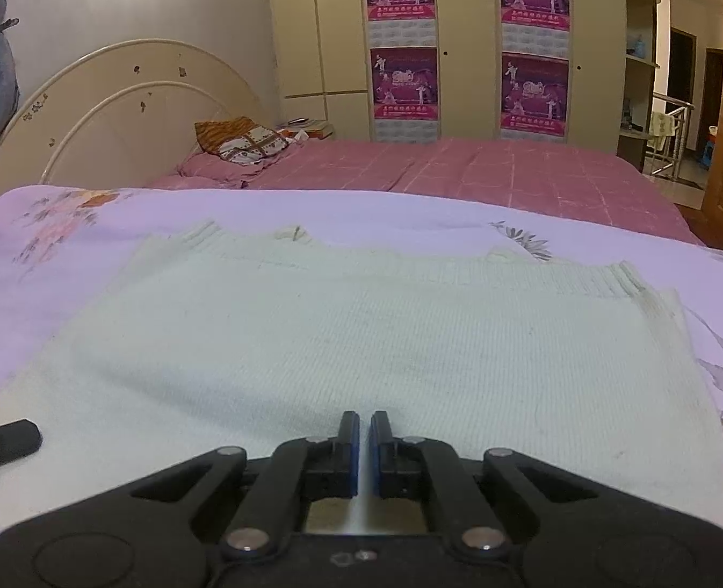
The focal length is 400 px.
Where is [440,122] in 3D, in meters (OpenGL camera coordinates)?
(0.457, 1.015, -2.184)

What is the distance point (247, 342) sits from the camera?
189 millimetres

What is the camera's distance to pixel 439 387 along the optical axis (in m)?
0.158

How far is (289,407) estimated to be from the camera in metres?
0.155

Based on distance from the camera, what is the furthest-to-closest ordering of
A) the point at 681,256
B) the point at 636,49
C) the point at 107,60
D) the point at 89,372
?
the point at 636,49, the point at 107,60, the point at 681,256, the point at 89,372

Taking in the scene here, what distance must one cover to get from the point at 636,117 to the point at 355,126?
189.9cm

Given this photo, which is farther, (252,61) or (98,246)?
(252,61)

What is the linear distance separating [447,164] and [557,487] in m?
1.378

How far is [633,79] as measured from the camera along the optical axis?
185.3 centimetres

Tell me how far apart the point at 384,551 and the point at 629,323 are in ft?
0.700

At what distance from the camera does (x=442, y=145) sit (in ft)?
5.207

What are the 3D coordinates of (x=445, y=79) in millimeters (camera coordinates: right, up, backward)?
(467, 1236, -2026)

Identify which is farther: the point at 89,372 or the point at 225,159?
the point at 225,159

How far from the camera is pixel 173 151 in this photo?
1486 mm

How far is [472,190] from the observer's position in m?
1.103

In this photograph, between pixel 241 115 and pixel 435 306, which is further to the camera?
pixel 241 115

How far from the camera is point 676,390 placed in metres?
0.155

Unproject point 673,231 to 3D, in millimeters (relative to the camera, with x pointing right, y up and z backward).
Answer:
(899, 208, -898)

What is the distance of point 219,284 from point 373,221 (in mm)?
149

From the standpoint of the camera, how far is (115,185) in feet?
4.032

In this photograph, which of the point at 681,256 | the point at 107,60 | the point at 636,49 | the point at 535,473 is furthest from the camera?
the point at 636,49

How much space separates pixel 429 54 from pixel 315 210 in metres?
2.099

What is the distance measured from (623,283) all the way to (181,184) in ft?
4.911
